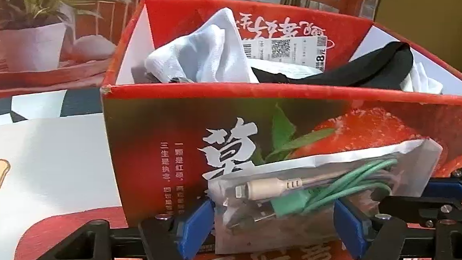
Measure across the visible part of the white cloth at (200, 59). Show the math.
Actual size ~ 5.5 cm
Opposite edges: (155, 77), (242, 44)
Apparent size = sqrt((242 - 155)**2 + (77 - 44)**2) = 93 px
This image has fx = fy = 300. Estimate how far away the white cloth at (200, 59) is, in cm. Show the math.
Depth = focal length * actual size / apparent size = 300 * 5.5 / 93 = 17.7 cm
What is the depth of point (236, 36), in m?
0.164
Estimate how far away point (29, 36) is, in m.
0.363
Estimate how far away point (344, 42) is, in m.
0.382
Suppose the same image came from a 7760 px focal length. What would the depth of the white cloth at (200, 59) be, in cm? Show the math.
Depth = focal length * actual size / apparent size = 7760 * 5.5 / 93 = 458.9 cm
